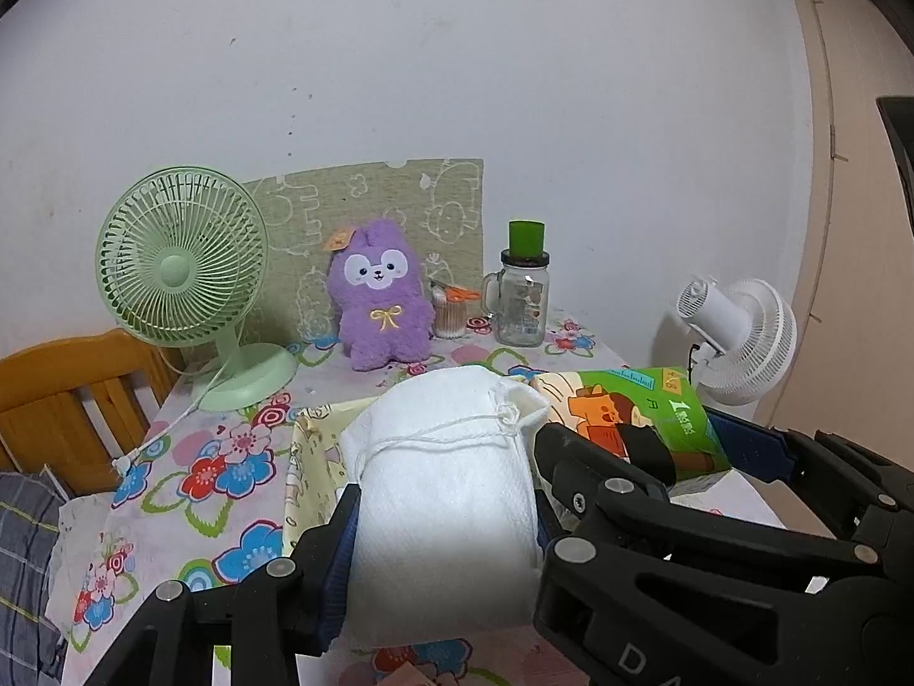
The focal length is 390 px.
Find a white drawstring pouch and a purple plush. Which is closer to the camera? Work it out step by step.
White drawstring pouch: pixel (445, 553), depth ≈ 9.1 cm
Purple plush: pixel (386, 316), depth ≈ 51.7 cm
Compare the depths: 9.1 < 51.7
Closer: white drawstring pouch
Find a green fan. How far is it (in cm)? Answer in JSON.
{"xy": [183, 244], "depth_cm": 31.8}
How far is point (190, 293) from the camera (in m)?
0.344
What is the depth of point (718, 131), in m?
0.557
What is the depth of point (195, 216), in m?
0.313
